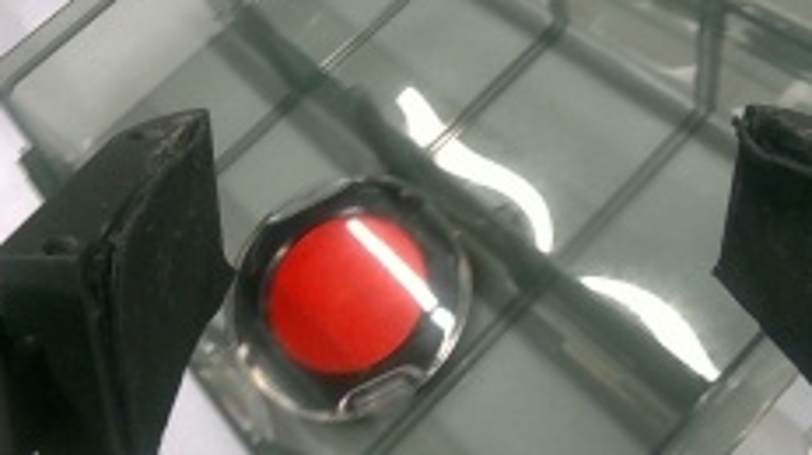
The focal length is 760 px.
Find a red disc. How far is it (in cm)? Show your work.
Location: (344, 309)
Endpoints: (271, 294), (425, 294)
Size in the image = 425 - 271 = 154 px
Actual size ≈ 3.9 cm
Depth = focal length × actual size / size in the image = 760 × 3.9 / 154 = 19.2 cm
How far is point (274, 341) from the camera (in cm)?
18.5
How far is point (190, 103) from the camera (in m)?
0.24
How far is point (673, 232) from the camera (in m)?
0.18
